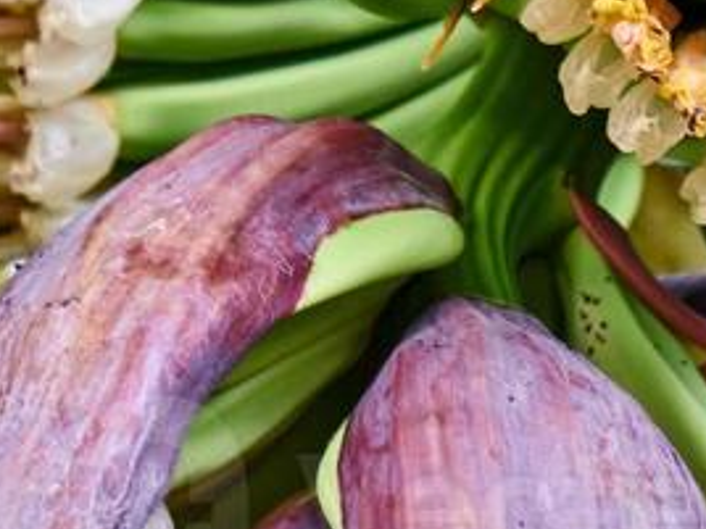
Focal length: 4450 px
The yellow flower cluster at (670, 38) is how far from the camera? No need to be exact.
Answer: 31 in
For the point at (238, 182) and the green unripe banana at (288, 88), whose distance to the camera is larger?
Answer: The green unripe banana at (288, 88)
Can you tell how far the point at (583, 301) is from the camera? No need to be exact.
Answer: 34 in
Between the yellow flower cluster at (670, 38) and the green unripe banana at (288, 88), how far is it? No need to be exact.
Answer: 5 in
